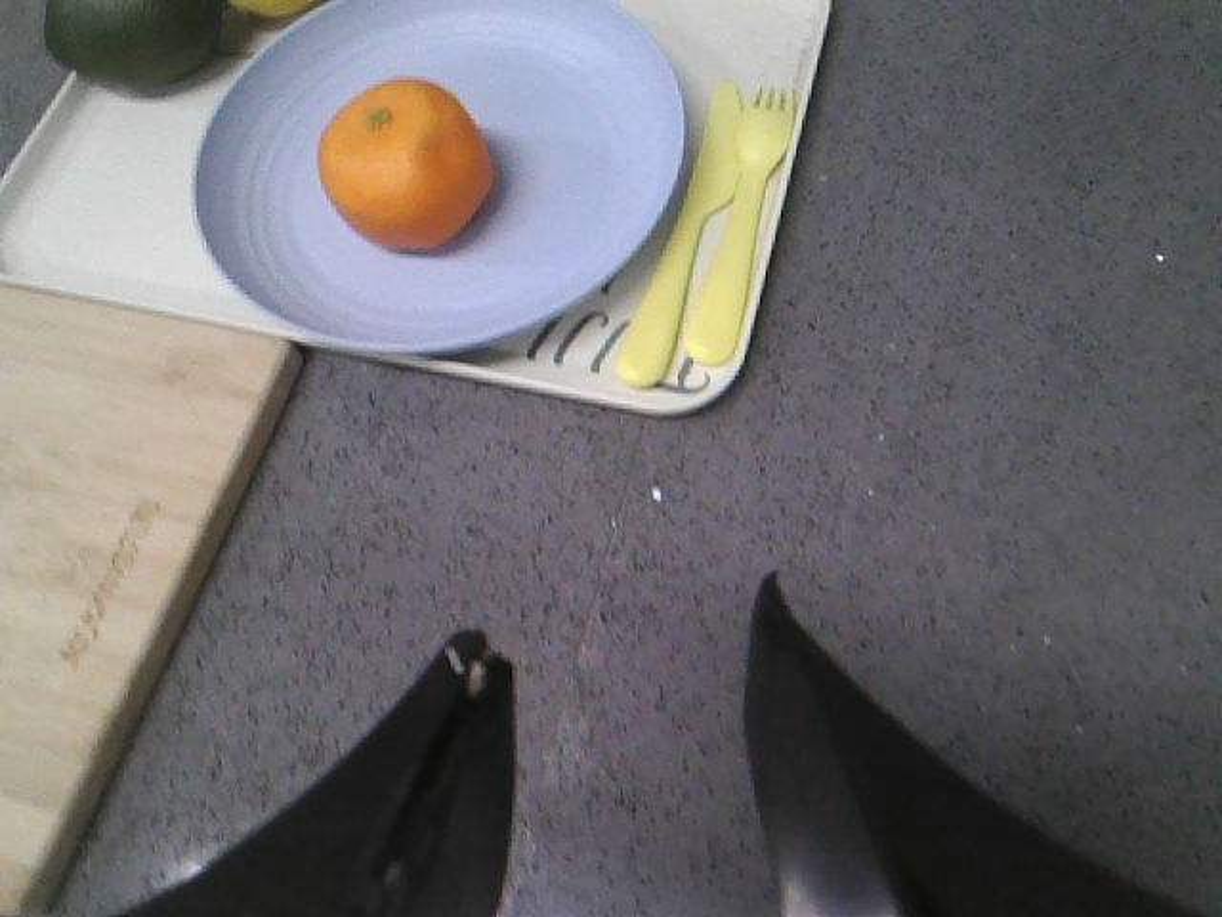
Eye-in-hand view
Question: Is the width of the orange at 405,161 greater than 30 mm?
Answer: Yes.

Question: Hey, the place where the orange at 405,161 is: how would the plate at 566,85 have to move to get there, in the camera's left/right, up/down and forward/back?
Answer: Left: 61 mm, down: 63 mm and back: 87 mm.

